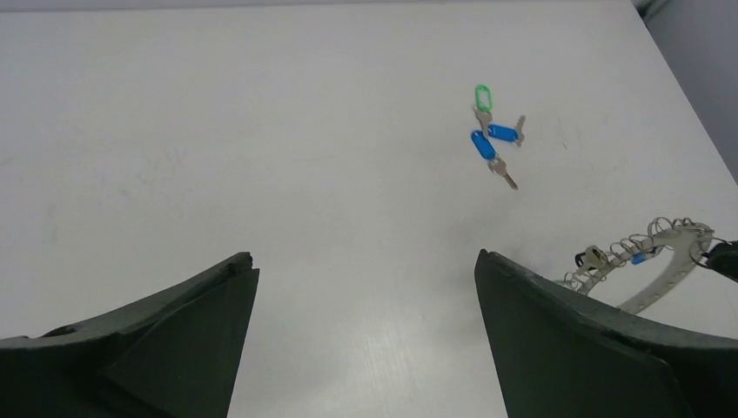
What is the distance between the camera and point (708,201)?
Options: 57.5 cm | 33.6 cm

57.5 cm

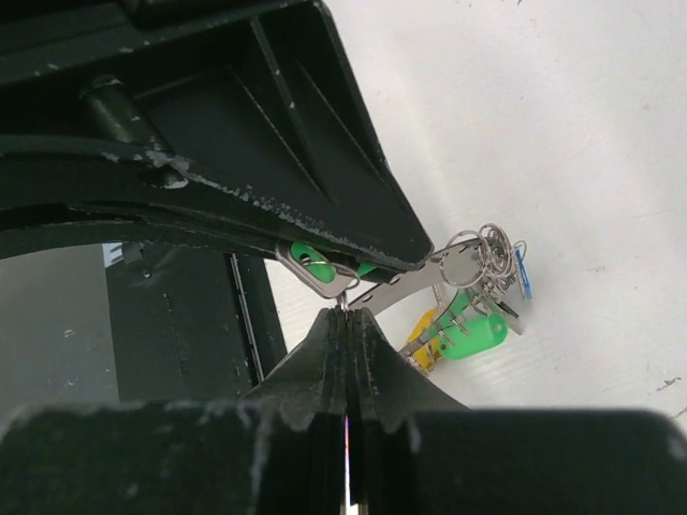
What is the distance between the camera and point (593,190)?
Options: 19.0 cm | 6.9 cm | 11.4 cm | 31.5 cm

31.5 cm

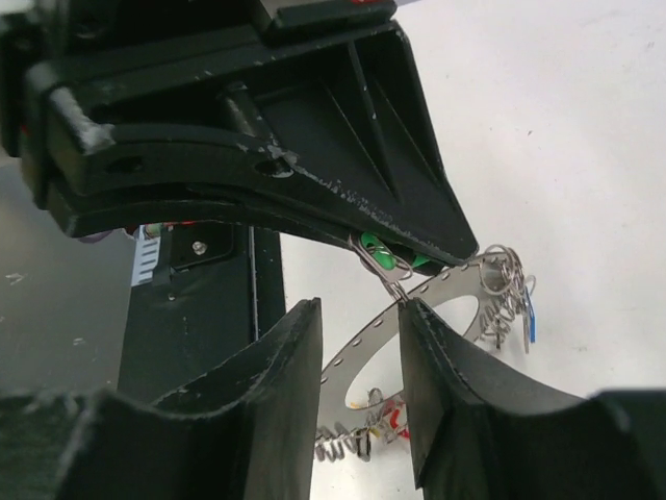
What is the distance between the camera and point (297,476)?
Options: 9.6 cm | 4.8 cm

9.6 cm

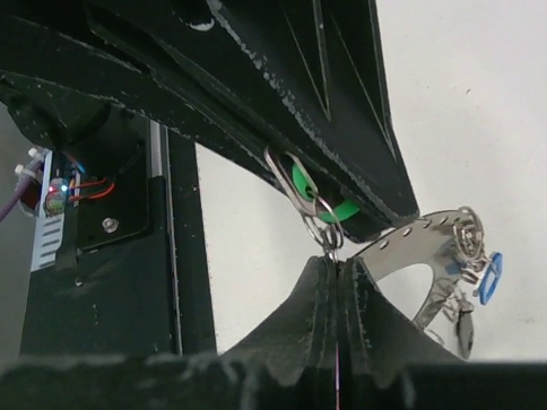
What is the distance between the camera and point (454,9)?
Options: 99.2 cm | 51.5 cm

51.5 cm

